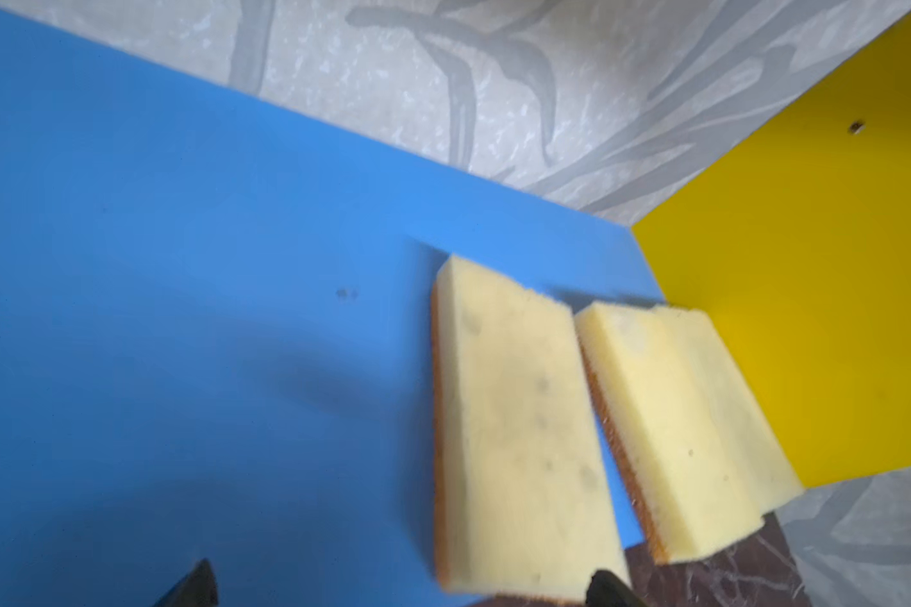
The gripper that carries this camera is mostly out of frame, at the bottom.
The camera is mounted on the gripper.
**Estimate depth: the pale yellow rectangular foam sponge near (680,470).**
19.4cm

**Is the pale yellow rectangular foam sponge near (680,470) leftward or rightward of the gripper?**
right

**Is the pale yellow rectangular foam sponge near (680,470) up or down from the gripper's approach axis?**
down

